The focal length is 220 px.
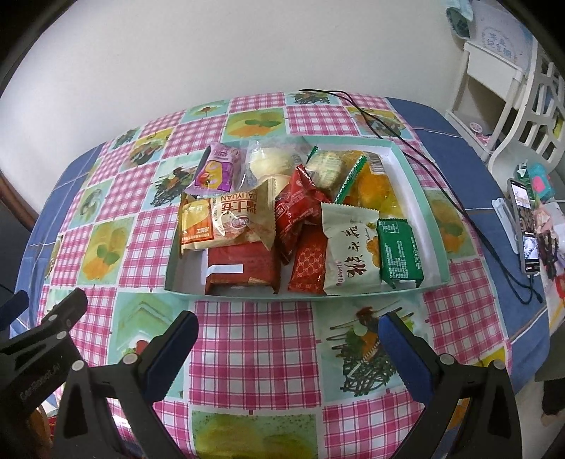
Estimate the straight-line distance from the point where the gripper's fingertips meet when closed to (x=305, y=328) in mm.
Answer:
75

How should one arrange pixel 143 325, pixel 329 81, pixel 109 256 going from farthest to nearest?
pixel 329 81, pixel 109 256, pixel 143 325

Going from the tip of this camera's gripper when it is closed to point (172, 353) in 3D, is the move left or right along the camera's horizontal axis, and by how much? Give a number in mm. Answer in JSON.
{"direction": "left", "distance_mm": 50}

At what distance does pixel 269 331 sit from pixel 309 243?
0.315 ft

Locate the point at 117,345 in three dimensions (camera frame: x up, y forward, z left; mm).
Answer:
(-115, 180, 201)

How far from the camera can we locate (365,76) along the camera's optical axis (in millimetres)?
397

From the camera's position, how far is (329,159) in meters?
0.225

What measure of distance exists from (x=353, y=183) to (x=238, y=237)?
13.5 centimetres

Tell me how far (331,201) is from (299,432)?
0.744 ft

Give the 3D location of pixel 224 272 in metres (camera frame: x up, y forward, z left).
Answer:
(-0.022, 0.196, 0.058)

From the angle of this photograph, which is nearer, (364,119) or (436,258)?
(436,258)

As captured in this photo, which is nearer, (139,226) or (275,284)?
(275,284)

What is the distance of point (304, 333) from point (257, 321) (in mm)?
45

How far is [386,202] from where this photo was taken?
0.220 meters

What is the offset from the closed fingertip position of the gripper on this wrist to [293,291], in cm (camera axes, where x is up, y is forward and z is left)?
(-0.5, 7.8, -0.6)

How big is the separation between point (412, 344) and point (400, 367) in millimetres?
14

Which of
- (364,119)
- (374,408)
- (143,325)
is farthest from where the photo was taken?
(364,119)

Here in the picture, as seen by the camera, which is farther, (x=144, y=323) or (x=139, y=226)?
(x=139, y=226)

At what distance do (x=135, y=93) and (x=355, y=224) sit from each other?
0.635 m

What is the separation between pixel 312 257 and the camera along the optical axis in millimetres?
214

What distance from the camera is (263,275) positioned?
0.638 feet

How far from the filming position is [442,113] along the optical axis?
0.446 metres

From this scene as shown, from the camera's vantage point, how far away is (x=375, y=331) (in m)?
0.185

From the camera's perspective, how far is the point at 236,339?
190 mm

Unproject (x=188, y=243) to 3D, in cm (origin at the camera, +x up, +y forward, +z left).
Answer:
(0.5, 18.7, 9.1)

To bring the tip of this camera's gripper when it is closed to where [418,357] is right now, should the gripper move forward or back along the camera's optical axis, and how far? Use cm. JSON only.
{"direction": "back", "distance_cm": 6.5}

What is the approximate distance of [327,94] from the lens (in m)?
0.408
